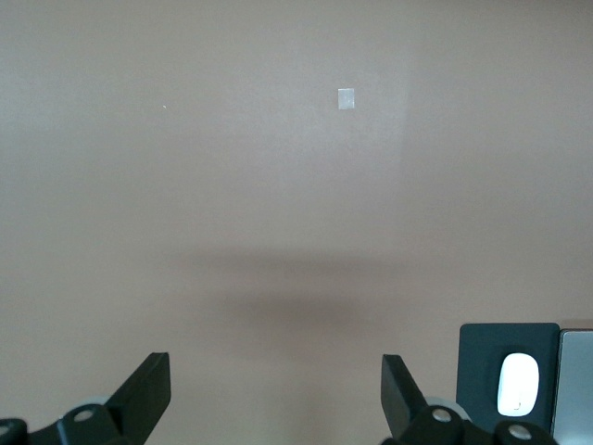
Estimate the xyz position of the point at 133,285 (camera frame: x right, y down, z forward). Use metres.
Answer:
(-0.277, 0.098, 0.598)

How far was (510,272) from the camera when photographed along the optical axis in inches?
22.63

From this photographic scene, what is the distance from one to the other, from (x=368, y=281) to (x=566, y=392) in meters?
0.383

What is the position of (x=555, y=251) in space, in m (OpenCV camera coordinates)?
(0.408, 0.040, 0.568)

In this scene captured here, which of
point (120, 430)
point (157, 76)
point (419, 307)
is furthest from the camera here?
point (419, 307)

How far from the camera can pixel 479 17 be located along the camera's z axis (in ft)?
1.701

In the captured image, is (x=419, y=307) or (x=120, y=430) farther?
(x=419, y=307)

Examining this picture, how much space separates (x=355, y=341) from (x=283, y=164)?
31.5 centimetres

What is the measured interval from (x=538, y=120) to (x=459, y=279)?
27.0 cm

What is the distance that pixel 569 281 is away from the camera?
1.883 feet

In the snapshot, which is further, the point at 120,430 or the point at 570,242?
the point at 570,242

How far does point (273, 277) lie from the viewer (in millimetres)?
588

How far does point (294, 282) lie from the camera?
23.16 inches

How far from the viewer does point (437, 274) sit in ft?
1.900

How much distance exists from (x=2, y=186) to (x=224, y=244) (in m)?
0.374

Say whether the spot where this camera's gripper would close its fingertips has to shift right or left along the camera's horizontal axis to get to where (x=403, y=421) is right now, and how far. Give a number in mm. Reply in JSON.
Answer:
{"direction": "right", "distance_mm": 45}

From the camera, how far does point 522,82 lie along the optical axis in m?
0.531

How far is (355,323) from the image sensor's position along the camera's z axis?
0.595 m

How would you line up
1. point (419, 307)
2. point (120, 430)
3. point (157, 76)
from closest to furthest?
point (120, 430) < point (157, 76) < point (419, 307)

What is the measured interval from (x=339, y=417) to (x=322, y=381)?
74mm

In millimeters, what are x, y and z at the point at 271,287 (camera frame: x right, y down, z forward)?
(-47, 101, 591)

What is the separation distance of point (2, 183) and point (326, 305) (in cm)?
56.5

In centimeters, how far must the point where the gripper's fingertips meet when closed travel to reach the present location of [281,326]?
44.9

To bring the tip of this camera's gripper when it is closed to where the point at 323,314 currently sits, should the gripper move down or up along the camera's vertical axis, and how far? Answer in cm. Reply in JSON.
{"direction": "down", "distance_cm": 8.4}

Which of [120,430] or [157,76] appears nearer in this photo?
[120,430]

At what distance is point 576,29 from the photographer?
0.517 metres

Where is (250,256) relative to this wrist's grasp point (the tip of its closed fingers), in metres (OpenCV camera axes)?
(-0.069, -0.014, 0.419)
